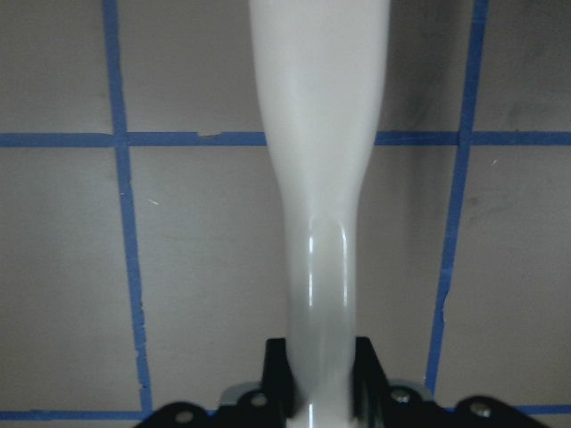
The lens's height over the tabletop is 0.295 m.
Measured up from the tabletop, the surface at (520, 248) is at 0.000 m.
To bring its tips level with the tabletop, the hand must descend 0.160 m.
